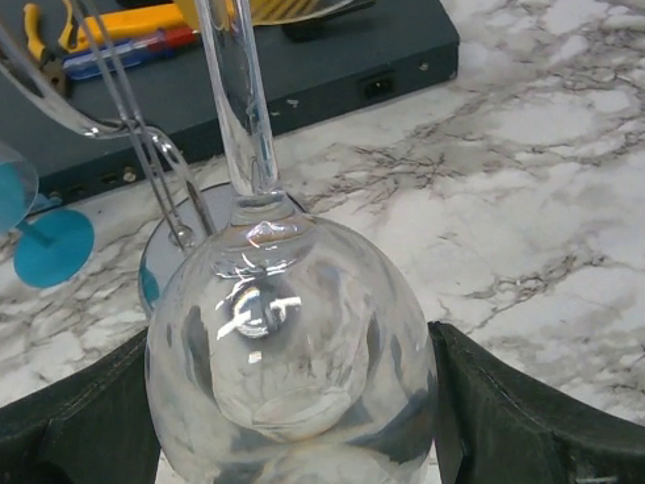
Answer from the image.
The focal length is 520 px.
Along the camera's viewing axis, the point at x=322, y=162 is 44 cm out.
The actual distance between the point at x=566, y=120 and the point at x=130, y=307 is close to 38 cm.
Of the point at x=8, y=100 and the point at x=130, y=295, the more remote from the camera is the point at x=8, y=100.
